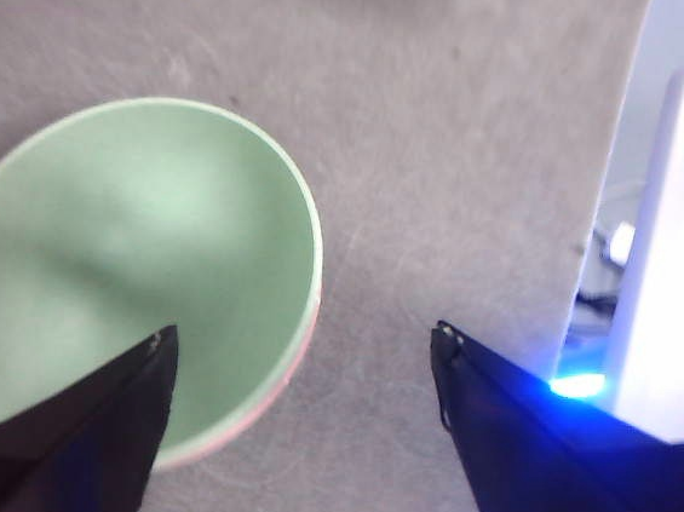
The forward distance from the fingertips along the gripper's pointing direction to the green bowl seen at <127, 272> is 14.7cm.
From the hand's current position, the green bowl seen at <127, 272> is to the left.
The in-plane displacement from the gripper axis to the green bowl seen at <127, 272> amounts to 9.3cm left and 5.0cm down.
